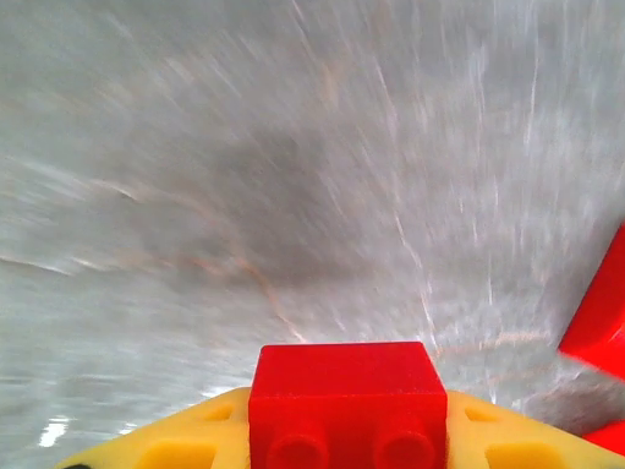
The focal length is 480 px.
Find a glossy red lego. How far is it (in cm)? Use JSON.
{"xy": [349, 415], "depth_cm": 6.9}
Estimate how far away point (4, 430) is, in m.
0.13
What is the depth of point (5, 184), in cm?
12.4
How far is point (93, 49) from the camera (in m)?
0.12
